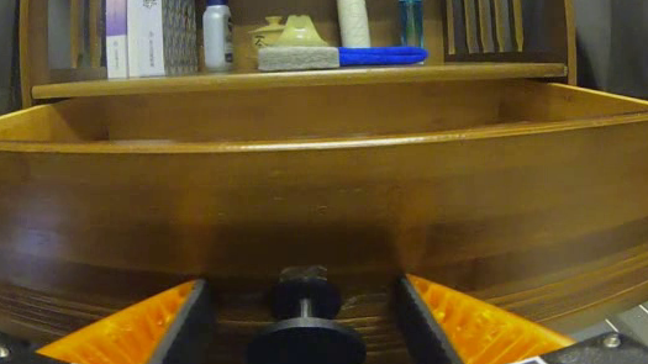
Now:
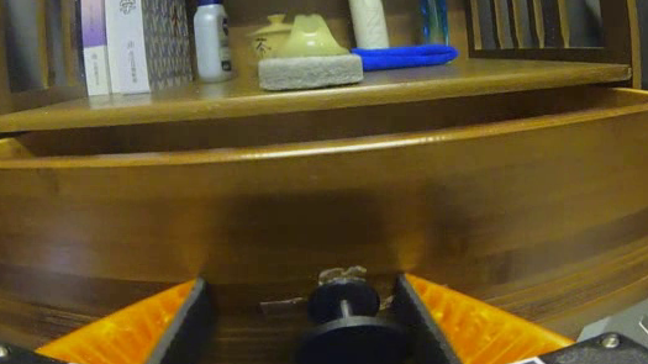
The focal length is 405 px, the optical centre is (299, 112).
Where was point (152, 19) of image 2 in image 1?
[169, 14]
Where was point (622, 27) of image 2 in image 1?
[562, 35]
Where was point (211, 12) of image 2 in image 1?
[218, 12]
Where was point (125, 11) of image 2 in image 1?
[147, 6]
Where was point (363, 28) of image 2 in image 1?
[348, 32]
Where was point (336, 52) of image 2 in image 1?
[318, 44]
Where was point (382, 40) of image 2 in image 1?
[364, 42]
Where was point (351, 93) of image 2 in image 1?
[326, 75]
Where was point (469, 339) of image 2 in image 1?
on the gripper
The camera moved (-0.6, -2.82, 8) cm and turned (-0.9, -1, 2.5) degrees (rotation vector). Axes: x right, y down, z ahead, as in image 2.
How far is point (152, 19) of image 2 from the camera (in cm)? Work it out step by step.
Match in image 1: (169, 14)
Lens distortion: too large to triangulate
Depth by eye ≈ 40.7 cm
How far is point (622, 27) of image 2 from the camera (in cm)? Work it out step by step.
Match in image 1: (562, 35)
Lens distortion: too large to triangulate
Depth by eye ≈ 24.9 cm
